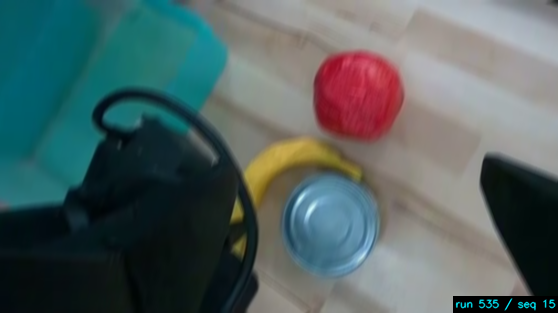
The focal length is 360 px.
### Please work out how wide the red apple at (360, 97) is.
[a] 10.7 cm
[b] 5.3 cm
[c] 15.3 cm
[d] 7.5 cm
[d] 7.5 cm

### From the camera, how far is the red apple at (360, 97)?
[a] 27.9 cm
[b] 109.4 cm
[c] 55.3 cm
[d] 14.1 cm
[a] 27.9 cm

